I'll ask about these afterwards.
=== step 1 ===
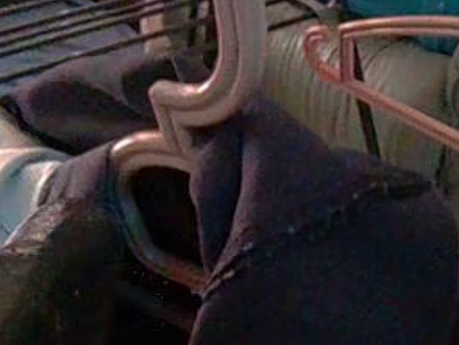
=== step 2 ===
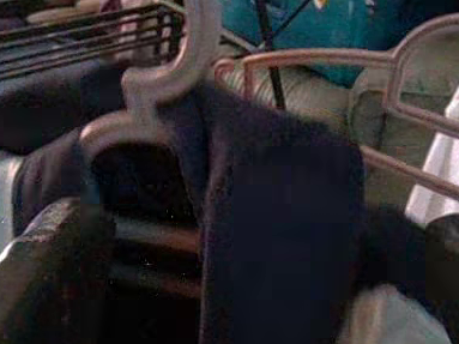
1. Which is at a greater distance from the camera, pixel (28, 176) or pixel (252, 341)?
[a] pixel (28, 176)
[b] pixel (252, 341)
a
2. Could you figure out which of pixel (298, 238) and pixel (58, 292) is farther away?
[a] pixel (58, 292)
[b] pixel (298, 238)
b
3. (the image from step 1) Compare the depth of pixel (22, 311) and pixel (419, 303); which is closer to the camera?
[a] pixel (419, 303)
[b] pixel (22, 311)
b
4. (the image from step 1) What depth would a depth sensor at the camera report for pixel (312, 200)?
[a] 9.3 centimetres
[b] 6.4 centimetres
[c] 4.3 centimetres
a
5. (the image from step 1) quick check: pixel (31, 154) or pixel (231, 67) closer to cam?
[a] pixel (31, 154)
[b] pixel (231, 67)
b
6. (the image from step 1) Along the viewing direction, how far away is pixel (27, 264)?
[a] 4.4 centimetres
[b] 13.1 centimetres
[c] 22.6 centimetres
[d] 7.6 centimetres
d
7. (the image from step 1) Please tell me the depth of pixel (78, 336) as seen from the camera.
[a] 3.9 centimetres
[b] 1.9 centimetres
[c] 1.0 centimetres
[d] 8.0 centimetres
d
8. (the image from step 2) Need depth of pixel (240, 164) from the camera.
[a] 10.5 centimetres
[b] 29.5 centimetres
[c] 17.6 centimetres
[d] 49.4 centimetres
a
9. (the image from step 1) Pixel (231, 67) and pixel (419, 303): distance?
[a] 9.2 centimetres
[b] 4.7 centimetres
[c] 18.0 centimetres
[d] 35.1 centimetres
b
